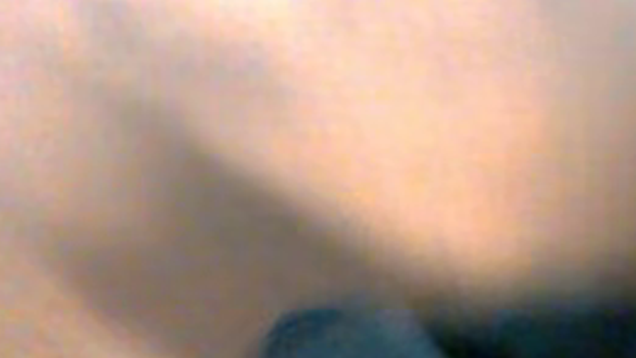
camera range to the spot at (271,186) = 34 cm
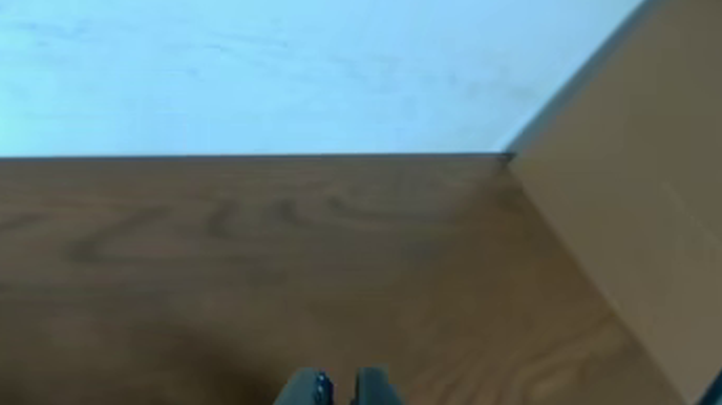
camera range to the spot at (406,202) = 86 cm
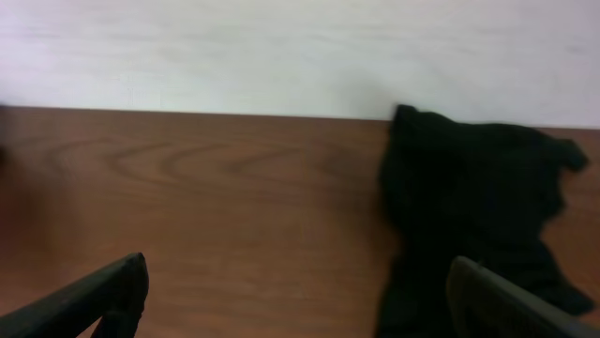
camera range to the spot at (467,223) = 33 cm
